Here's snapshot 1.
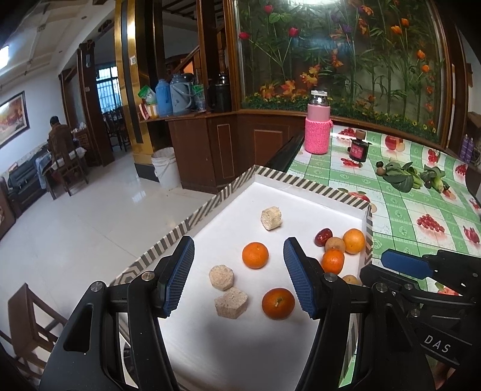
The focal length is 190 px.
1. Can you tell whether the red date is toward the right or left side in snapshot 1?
right
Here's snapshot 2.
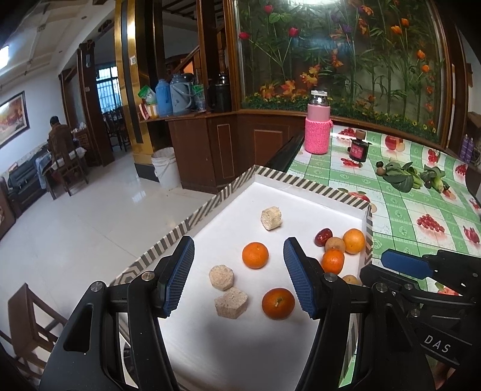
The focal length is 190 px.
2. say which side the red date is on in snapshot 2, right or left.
right
